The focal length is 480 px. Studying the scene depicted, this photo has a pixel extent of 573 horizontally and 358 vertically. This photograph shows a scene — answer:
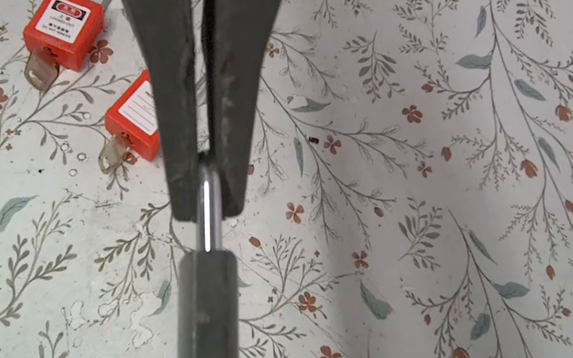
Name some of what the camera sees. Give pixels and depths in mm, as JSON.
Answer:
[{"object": "padlock", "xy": [209, 332], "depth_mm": 92}]

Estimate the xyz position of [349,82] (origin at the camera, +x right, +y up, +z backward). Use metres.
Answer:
(0.049, 0.074, -0.400)

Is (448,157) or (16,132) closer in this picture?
(16,132)

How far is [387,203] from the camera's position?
369 millimetres

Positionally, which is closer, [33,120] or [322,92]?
[33,120]

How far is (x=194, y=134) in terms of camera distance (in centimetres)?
10.3

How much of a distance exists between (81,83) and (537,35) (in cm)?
41.8

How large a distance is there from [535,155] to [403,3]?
166 millimetres

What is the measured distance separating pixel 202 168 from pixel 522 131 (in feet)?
1.30

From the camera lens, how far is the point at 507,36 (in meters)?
0.47

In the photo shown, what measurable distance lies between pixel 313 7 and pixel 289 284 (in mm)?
224

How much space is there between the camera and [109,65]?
340 mm

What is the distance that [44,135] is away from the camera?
0.31 metres

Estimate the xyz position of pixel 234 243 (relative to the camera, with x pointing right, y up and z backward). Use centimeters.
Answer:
(-3.6, -3.9, -32.1)

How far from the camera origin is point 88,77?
332 mm

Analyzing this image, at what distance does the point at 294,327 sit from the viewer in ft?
1.03

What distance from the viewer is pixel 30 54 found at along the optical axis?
0.30 metres

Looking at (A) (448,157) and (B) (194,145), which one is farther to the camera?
(A) (448,157)
